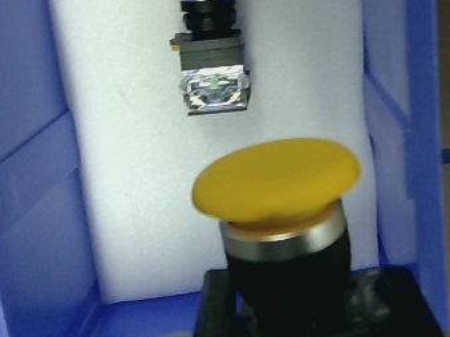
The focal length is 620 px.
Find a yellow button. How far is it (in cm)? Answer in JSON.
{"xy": [279, 181], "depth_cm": 14.7}
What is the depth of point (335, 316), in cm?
14.0
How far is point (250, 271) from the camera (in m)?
0.14
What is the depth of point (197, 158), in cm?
36.1
